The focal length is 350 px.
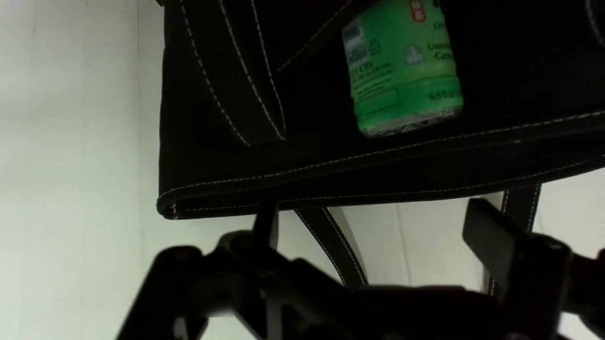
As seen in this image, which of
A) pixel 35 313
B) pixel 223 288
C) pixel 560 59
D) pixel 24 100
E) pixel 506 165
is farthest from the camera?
pixel 24 100

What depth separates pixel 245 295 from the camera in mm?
116

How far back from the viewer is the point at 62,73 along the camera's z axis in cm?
51.3

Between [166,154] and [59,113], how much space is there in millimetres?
334

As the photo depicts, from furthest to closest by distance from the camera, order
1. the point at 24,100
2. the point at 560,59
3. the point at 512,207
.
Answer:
the point at 24,100
the point at 512,207
the point at 560,59

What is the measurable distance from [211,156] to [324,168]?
8.5 centimetres

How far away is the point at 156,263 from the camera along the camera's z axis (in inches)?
4.06

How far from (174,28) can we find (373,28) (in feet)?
0.563

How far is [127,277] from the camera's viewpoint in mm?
457

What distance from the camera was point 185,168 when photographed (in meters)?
0.267

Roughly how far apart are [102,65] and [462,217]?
1.796ft

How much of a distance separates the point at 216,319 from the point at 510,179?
0.372 meters

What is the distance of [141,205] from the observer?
1.550ft

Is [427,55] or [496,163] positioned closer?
[427,55]

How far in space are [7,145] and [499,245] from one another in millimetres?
621

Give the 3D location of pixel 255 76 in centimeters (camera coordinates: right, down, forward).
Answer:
(-3.0, -5.8, 21.2)

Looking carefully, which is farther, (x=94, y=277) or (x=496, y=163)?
(x=94, y=277)

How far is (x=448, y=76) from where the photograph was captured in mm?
204

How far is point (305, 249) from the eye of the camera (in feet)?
1.445

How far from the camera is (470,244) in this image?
0.156 metres

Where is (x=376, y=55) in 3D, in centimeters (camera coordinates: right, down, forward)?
(4.3, -7.0, 21.0)

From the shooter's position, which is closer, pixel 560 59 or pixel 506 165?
pixel 560 59

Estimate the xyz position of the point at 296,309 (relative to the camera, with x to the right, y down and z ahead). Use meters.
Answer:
(-0.002, 0.035, 0.087)
